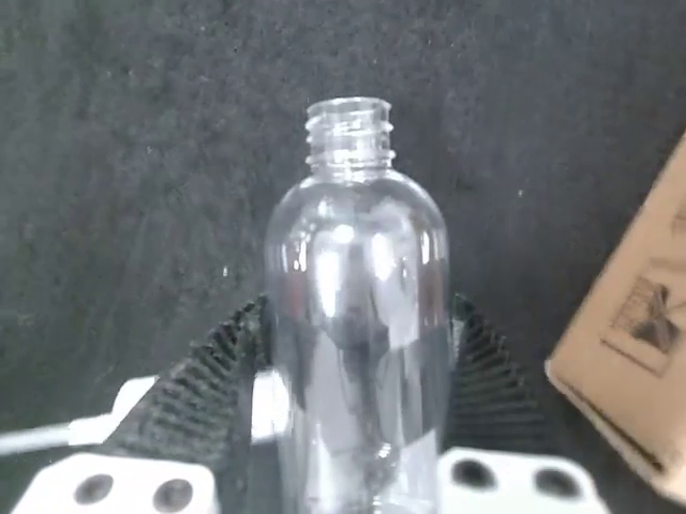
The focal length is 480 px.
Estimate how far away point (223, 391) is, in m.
0.097
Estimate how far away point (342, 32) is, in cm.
12.7
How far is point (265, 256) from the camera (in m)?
0.133
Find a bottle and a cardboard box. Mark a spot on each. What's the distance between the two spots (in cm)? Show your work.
Bottle: pixel (356, 248), depth ~ 10.7 cm
Cardboard box: pixel (617, 361), depth ~ 11.6 cm
Gap across the image ~ 6.8 cm
Depth gap = 11.6 - 10.7 = 0.9 cm
Straight-line distance = sqrt(gap across the image**2 + depth gap**2) = sqrt(6.8**2 + 0.9**2) = 6.9 cm
